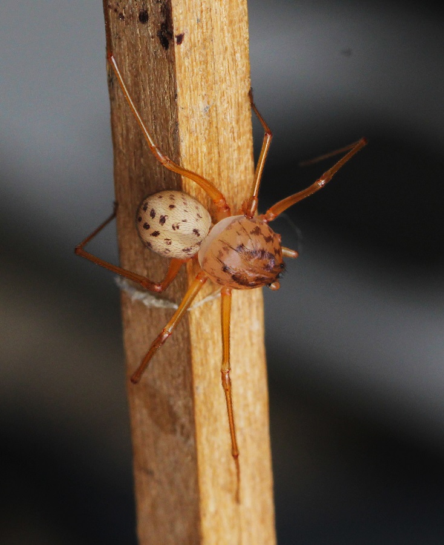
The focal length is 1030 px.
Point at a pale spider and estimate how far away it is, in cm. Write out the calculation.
Location: (205, 242)
Opposite edges: (107, 24), (238, 489)
Size in the image = √((238 - 107)² + (489 - 24)²) = 483 px
Actual size ≈ 2.1 cm
Depth = focal length × actual size / size in the image = 1030 × 2.1 / 483 = 4.5 cm
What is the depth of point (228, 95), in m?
0.041
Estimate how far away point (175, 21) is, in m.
0.038
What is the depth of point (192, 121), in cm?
4.0
